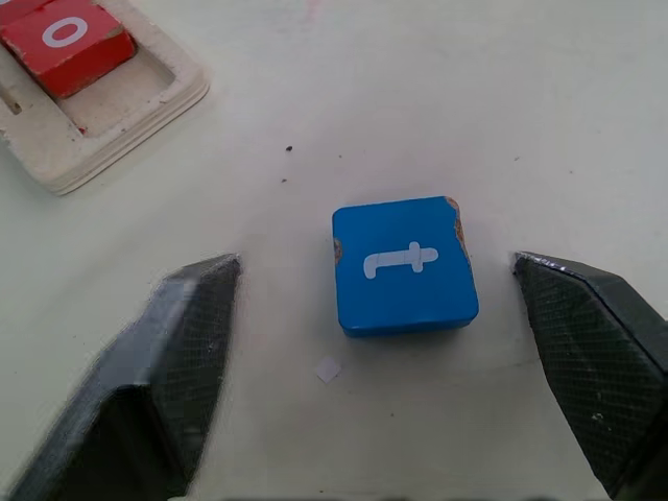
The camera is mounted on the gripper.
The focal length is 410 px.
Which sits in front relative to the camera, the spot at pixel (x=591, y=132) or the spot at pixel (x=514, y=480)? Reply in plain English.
Comparing the spot at pixel (x=591, y=132) and the spot at pixel (x=514, y=480), the smaller distance from the camera belongs to the spot at pixel (x=514, y=480).
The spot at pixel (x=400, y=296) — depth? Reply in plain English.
The range from the camera to the spot at pixel (x=400, y=296) is 8.8 cm.
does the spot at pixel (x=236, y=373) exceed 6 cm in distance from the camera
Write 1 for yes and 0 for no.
1
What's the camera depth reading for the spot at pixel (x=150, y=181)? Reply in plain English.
From where the picture was taken, the spot at pixel (x=150, y=181) is about 11.8 cm away.
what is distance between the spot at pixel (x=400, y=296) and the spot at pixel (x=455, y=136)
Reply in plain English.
A string stretched from the spot at pixel (x=400, y=296) to the spot at pixel (x=455, y=136) would measure 5.6 cm.
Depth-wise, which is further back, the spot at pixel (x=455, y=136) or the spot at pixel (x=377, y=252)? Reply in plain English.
In terms of distance to the camera, between the spot at pixel (x=455, y=136) and the spot at pixel (x=377, y=252) the larger belongs to the spot at pixel (x=455, y=136).
